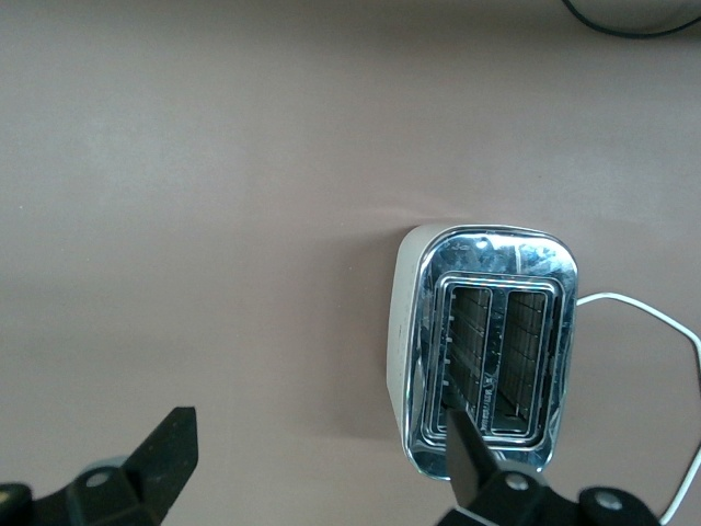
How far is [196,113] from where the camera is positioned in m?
0.535

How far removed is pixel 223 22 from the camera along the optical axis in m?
0.524

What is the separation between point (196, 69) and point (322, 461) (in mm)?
548

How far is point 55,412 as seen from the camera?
573 mm

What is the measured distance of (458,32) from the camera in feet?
1.748

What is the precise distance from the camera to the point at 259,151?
54.3 centimetres

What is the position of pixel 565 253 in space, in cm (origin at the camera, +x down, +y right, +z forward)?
(-1.0, 19.3, 38.3)

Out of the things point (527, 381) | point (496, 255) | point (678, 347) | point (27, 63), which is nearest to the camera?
point (496, 255)

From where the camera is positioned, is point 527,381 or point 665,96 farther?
point 665,96

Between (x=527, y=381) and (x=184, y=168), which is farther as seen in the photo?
(x=184, y=168)

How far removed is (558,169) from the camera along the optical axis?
0.555 meters

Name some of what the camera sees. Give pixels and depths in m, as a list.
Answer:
- toaster [482, 351]: 0.396 m

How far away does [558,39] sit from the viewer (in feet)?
1.762

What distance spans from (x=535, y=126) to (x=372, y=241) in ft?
0.848

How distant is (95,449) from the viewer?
1.905 feet

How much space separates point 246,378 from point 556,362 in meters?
0.386

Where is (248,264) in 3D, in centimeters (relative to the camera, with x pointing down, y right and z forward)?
(0.0, -13.9, 55.8)

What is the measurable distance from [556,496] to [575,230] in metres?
0.531
